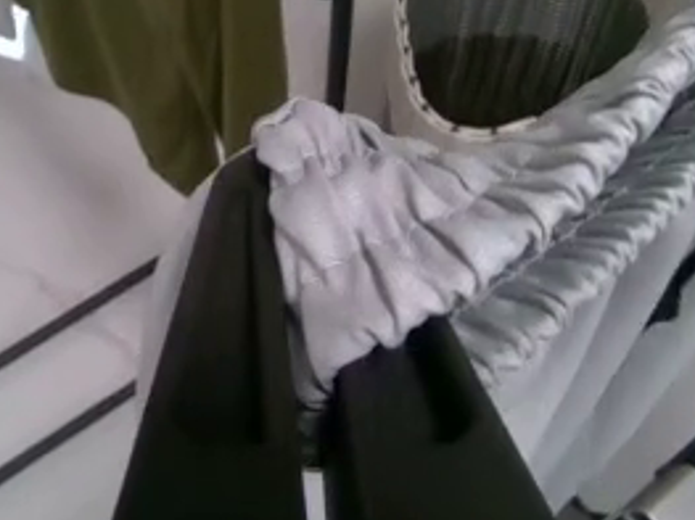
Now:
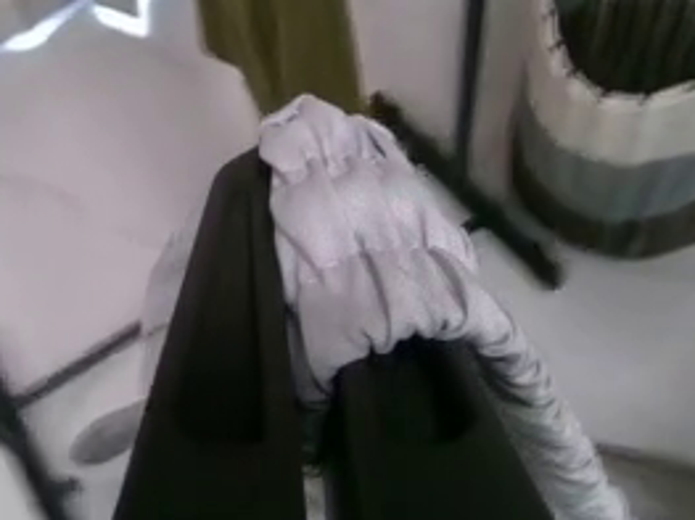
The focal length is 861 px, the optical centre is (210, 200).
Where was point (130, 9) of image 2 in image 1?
[7, 31]
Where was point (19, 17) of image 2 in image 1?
out of view
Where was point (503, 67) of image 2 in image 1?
[369, 99]
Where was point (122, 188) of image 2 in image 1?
out of view
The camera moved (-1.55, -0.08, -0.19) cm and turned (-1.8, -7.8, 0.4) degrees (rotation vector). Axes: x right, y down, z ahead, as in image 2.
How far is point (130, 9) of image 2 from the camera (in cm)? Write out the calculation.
Same point in image 1: (7, 31)
Lens distortion: small
Without the rotation = (7, 31) rotated by (1.8, 7.8, -0.4) degrees = (125, 8)
Parallax in x = 125 - 130 = -5 px, too small to triangulate
Depth: about 156.3 cm
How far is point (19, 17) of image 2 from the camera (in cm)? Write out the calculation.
Same point in image 1: out of view, so can't triangulate
Depth: about 156.9 cm
